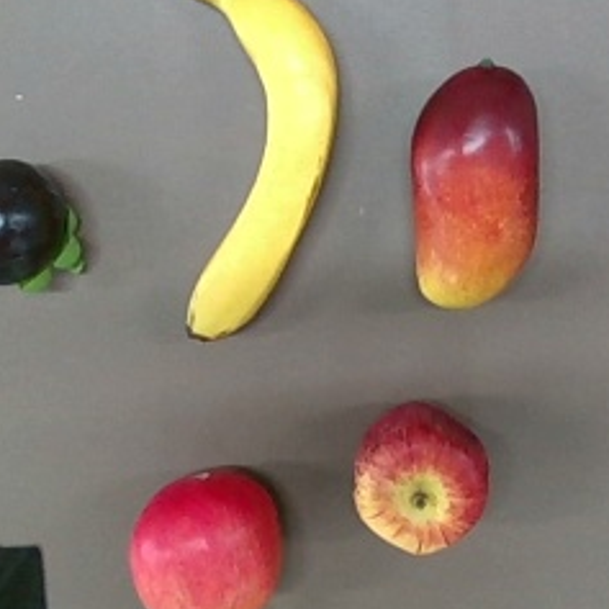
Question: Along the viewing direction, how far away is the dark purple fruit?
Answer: 18.8 inches

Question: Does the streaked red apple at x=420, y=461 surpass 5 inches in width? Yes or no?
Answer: no

